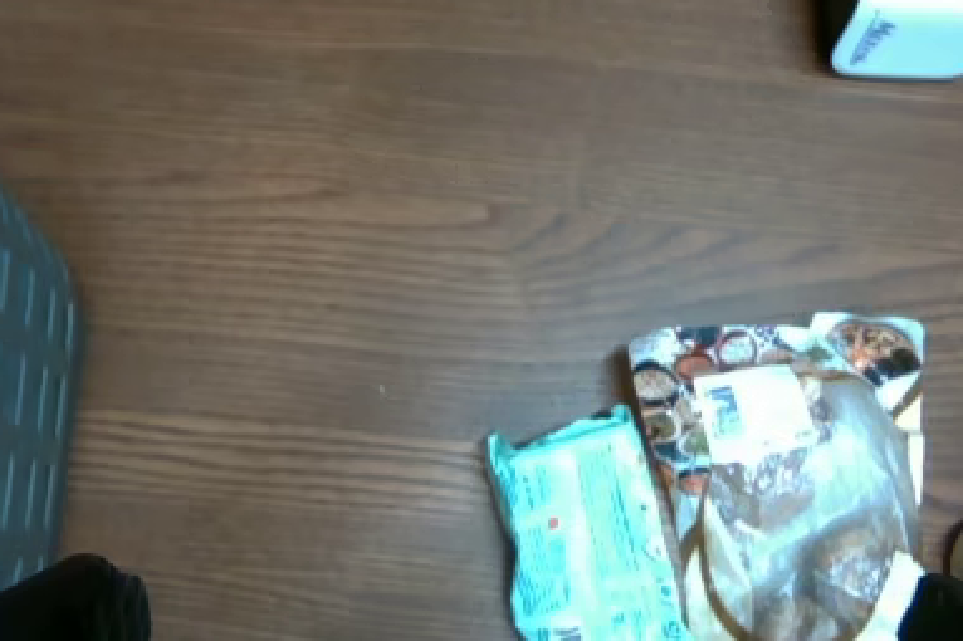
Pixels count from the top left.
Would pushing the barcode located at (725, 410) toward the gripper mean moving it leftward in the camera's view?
yes

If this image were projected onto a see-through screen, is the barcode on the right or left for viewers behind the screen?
left

